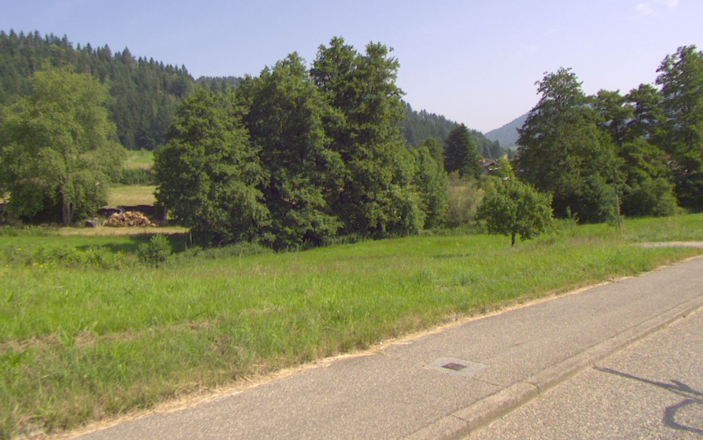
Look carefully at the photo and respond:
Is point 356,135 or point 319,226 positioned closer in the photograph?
point 319,226

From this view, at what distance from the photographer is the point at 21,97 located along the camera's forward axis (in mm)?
61184

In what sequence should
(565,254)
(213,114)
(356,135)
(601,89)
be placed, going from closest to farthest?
1. (565,254)
2. (213,114)
3. (356,135)
4. (601,89)

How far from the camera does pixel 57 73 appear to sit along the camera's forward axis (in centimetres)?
6324

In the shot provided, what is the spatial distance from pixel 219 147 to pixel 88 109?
26.8 m

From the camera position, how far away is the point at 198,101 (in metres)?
47.9

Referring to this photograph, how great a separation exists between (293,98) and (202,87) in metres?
8.91

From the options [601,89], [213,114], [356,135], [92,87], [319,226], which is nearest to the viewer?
[213,114]

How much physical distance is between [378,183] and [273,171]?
10038mm

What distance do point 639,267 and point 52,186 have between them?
63.3m

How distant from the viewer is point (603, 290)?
880cm

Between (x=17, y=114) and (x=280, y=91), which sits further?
(x=17, y=114)

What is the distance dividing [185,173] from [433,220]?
26635mm

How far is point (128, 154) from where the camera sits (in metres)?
67.9

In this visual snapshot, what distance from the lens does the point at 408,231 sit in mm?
56016

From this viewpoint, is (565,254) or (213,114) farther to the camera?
(213,114)

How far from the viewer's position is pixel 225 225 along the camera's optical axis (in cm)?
4869

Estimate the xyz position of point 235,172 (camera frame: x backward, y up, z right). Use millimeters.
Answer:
(-48712, 4065, -10340)

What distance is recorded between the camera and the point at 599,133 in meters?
69.5

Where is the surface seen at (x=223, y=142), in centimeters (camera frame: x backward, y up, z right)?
(-4649, 638, -1098)

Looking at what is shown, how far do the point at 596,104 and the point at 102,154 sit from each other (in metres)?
65.0

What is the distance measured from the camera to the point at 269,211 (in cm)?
4983

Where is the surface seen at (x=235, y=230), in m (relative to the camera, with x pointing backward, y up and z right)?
(-50.54, -0.94, -10.76)
